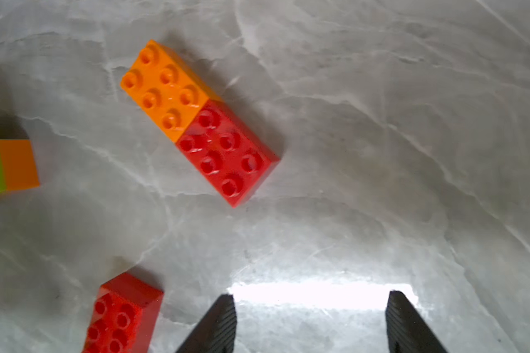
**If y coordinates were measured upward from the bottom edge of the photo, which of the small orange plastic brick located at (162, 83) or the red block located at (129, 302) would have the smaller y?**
the red block

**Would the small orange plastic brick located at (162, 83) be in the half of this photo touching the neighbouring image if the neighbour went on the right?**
no

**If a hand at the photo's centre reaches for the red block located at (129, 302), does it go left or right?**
left

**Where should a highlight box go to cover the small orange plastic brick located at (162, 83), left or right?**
left

